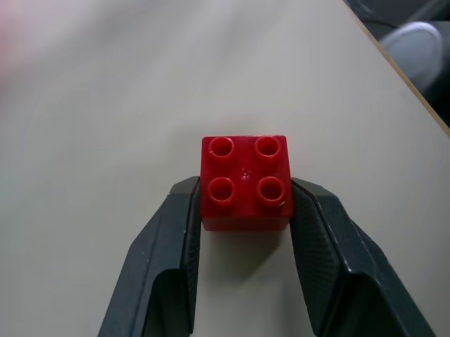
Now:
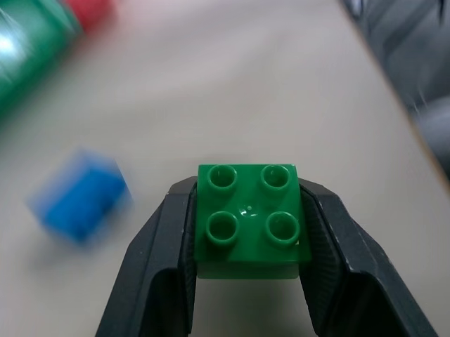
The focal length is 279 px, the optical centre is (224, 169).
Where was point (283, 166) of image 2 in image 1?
moved
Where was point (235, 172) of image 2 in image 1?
moved
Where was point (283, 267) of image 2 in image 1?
on the gripper
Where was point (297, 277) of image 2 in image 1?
on the gripper
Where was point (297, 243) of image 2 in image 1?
on the gripper
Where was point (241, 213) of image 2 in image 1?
moved
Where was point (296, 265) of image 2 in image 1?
on the gripper
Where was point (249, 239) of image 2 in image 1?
moved
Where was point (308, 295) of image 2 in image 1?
on the gripper
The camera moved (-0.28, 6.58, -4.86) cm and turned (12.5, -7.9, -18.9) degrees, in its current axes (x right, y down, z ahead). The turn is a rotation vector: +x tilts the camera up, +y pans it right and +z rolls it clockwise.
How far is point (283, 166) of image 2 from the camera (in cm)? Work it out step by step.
Match in image 1: it moved, so can't triangulate
Depth by eye ≈ 8.9 cm
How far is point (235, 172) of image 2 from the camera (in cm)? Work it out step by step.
Match in image 1: it moved, so can't triangulate
Depth by eye ≈ 8.7 cm
